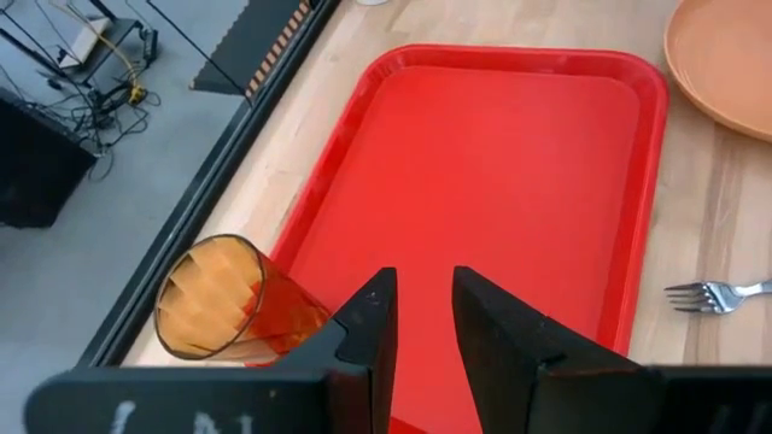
Between the amber cup and the tray at (486,169), the closer to the fingers is the amber cup.
